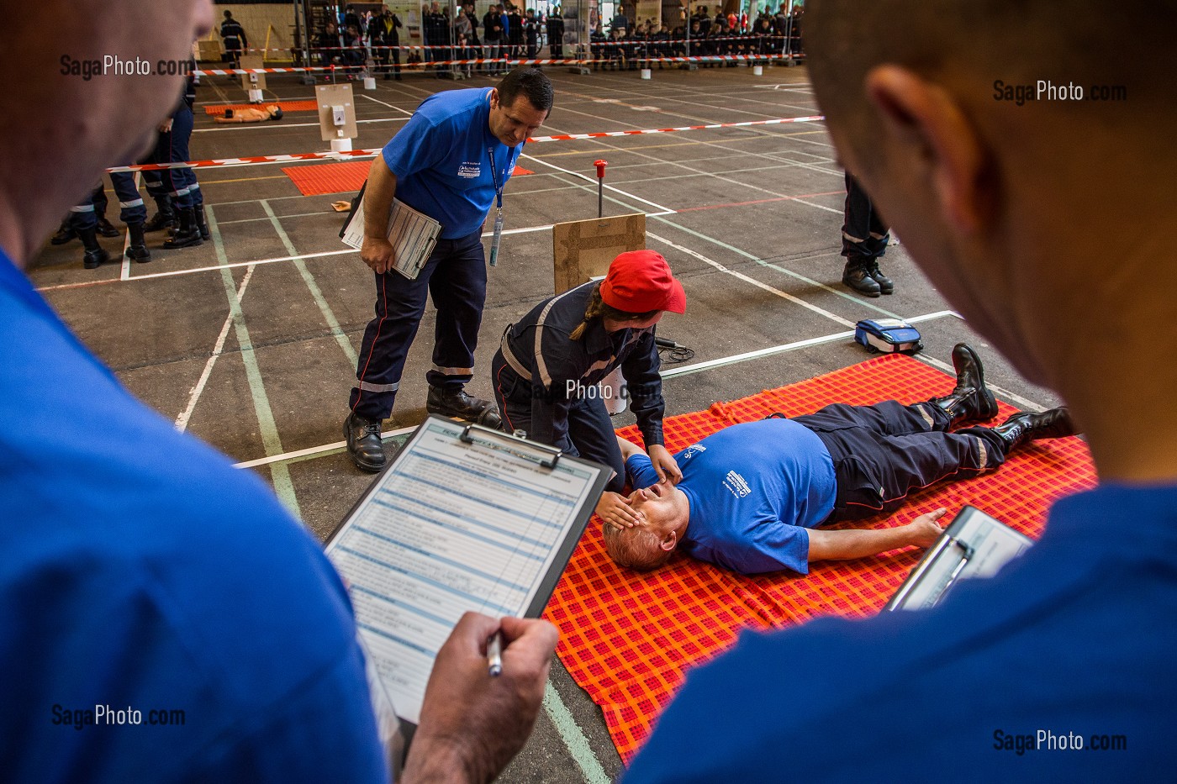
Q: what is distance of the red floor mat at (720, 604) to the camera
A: 2.97 m
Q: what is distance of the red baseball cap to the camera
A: 3.01 m
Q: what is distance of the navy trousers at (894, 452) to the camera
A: 3.36 m
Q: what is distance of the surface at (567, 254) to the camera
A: 4.19 m
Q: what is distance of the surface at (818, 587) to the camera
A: 3.01 m
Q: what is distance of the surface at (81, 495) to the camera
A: 0.97 m
